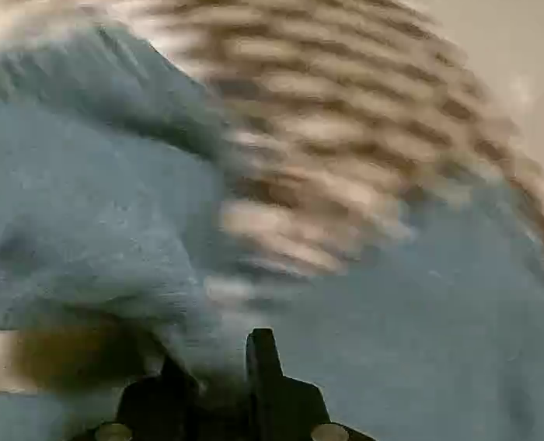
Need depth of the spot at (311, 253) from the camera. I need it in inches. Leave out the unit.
5.1
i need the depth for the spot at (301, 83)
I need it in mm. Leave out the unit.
150
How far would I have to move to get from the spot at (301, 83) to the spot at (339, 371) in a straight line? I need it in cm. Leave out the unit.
8.9
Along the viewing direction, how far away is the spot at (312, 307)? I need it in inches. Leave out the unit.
4.9
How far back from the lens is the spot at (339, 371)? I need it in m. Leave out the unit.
0.117
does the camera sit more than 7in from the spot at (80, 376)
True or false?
false
